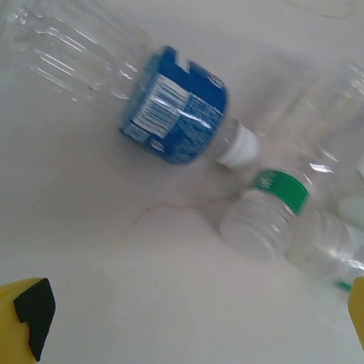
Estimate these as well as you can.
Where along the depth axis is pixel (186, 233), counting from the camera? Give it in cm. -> Roughly 19.6 cm.
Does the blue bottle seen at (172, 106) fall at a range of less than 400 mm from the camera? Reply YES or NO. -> YES
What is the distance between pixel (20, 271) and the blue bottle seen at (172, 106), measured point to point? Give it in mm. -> About 120 mm apart.
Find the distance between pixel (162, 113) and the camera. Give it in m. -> Roughly 0.156 m.
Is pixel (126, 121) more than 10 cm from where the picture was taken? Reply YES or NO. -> YES
